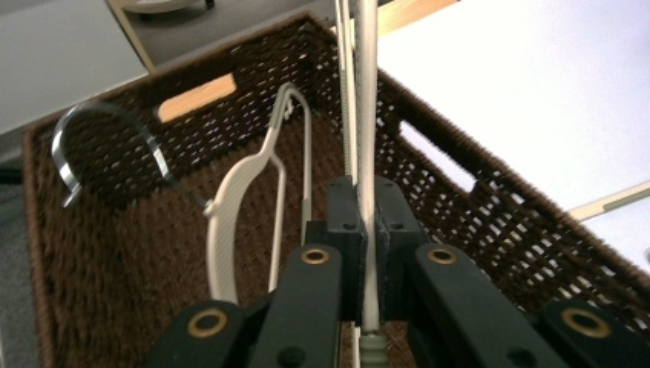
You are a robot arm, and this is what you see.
Prompt: How much is the distance from the surface at 146,290 to the surface at 468,114?
A) 7.9 inches B) 15.4 inches C) 30.0 inches
Response: B)

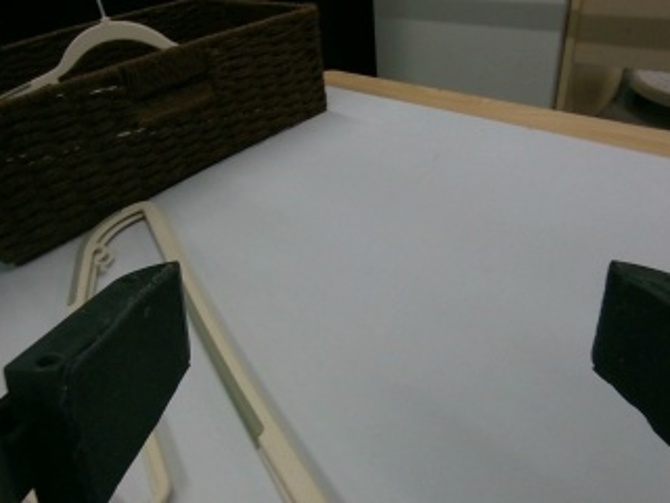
Prompt: How much is the distance from the surface at 191,160 to the surface at 643,302?
A) 17.6 inches B) 37.2 inches
Response: A)

